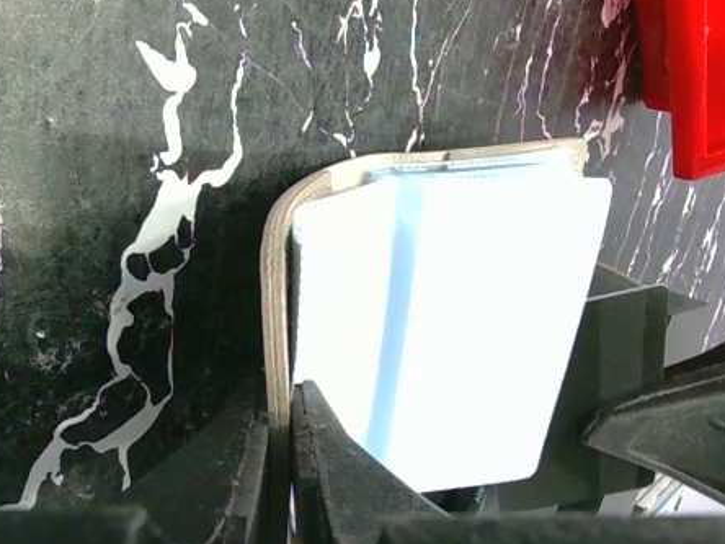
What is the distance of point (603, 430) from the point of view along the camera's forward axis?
0.22m

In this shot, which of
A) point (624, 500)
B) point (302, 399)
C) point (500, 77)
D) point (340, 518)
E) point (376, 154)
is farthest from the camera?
point (624, 500)

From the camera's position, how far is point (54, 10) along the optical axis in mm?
104

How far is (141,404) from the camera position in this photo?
0.464 ft

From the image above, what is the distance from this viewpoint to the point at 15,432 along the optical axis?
0.12 m

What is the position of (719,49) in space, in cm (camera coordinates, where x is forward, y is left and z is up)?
(25.0, -11.8, 7.3)

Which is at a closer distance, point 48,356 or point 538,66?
point 48,356

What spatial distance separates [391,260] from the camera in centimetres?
16.8

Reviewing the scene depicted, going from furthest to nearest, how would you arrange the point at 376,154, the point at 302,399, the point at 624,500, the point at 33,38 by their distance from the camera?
the point at 624,500
the point at 376,154
the point at 302,399
the point at 33,38

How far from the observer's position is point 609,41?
0.27 meters

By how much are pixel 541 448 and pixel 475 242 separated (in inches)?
2.88

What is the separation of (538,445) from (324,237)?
94 millimetres

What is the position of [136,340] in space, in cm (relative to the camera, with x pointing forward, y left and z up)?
(13.5, 4.5, -1.4)

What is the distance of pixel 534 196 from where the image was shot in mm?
165

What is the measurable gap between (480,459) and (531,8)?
0.13 metres

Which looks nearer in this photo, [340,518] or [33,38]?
[340,518]

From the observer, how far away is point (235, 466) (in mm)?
91

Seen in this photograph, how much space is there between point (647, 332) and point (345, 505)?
0.563ft

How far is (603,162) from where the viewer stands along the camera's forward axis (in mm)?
305

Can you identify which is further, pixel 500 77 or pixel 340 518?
pixel 500 77

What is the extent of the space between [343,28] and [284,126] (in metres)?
0.03

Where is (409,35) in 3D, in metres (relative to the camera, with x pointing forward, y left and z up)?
(0.175, -0.011, 0.057)

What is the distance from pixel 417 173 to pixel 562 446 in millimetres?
106
